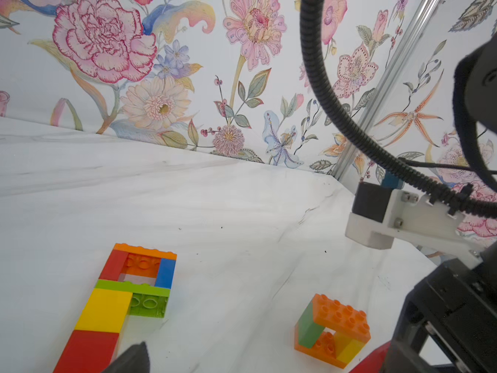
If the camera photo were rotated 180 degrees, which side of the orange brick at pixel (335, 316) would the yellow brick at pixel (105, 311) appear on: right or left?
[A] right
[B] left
[A] right
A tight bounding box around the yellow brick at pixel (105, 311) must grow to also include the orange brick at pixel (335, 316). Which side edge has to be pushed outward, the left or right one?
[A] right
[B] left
[A] right
